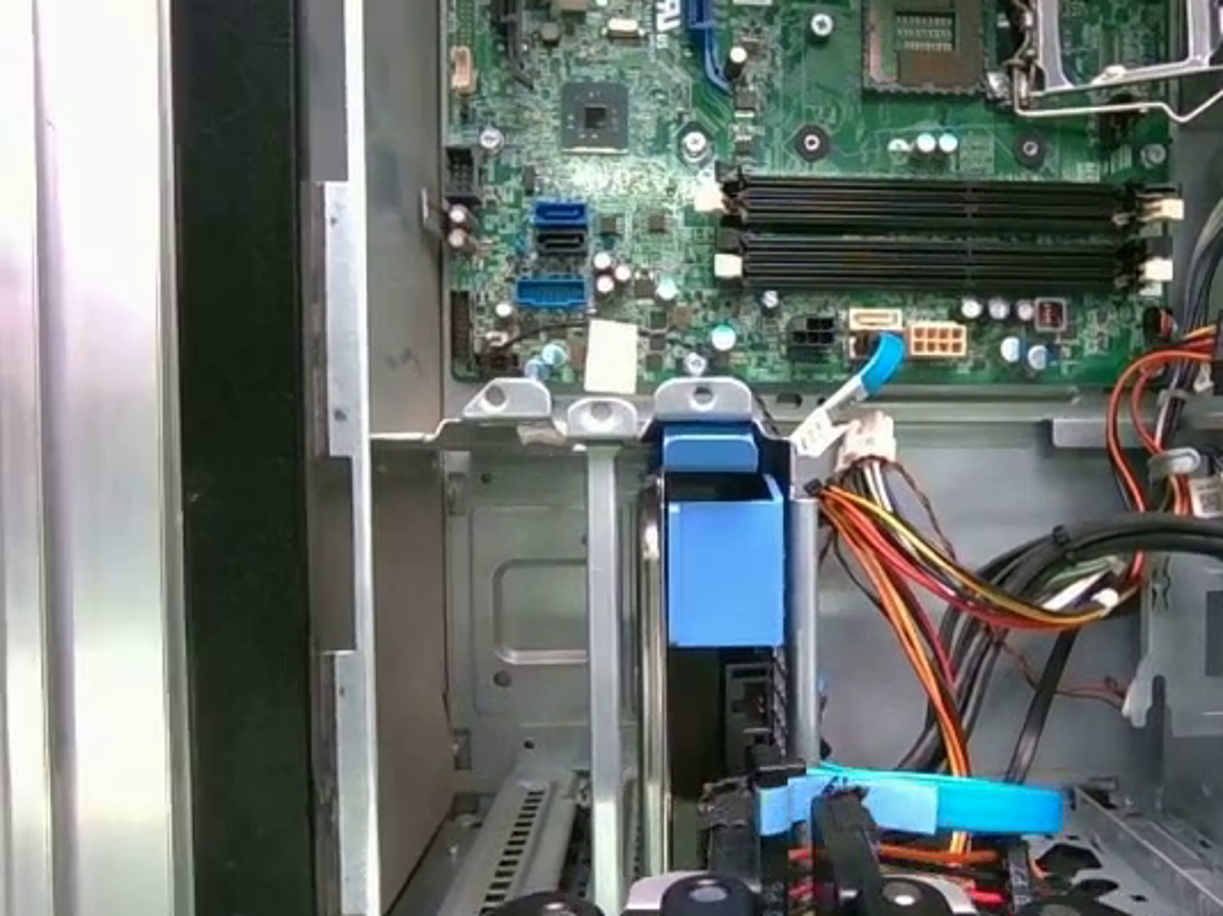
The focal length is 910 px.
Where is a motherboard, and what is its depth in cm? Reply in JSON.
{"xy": [736, 140], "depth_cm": 30.5}
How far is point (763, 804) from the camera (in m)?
0.158
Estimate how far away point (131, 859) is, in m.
0.313
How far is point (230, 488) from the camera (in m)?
0.142
